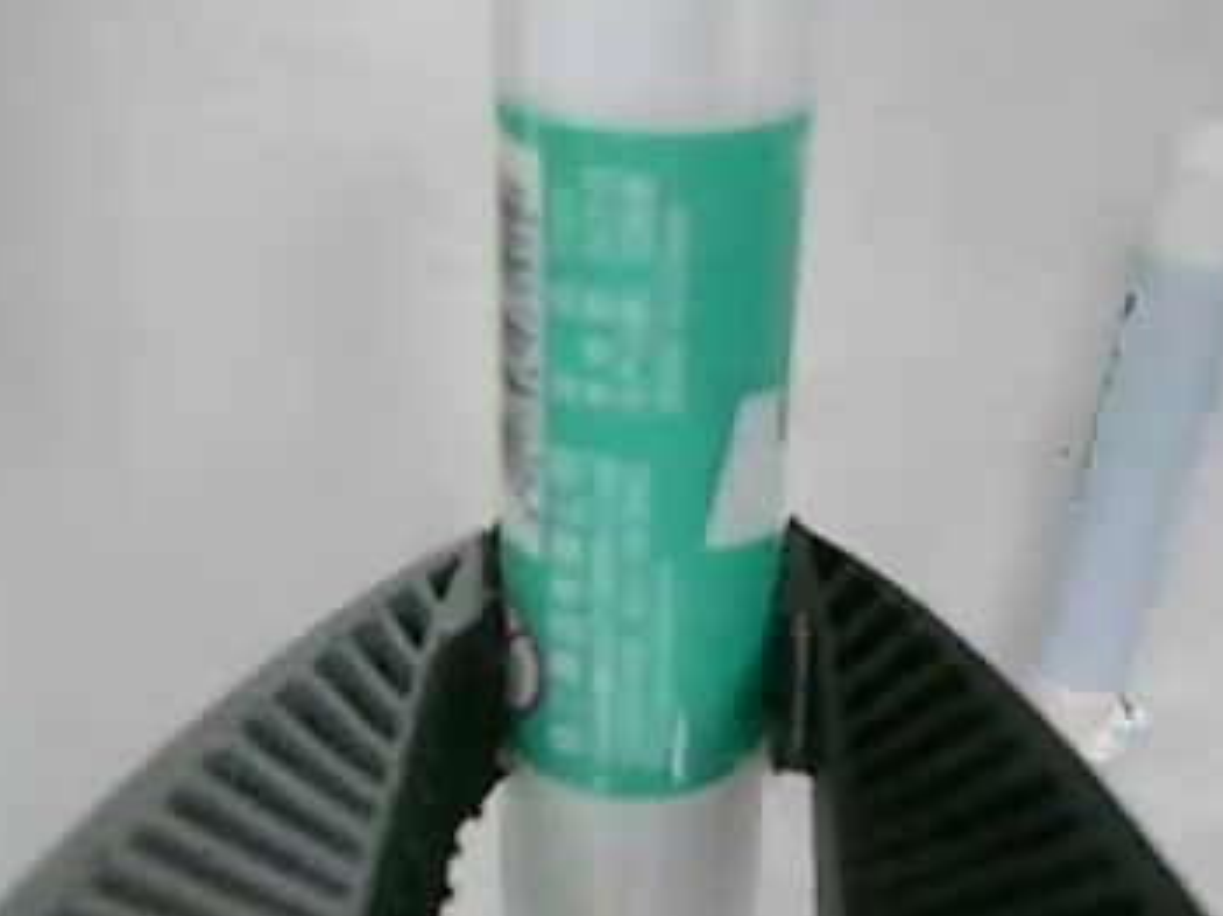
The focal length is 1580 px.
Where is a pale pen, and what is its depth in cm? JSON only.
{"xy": [1144, 459], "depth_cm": 19.8}
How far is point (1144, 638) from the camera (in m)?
0.21
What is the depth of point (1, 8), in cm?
20.9
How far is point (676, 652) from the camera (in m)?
0.12
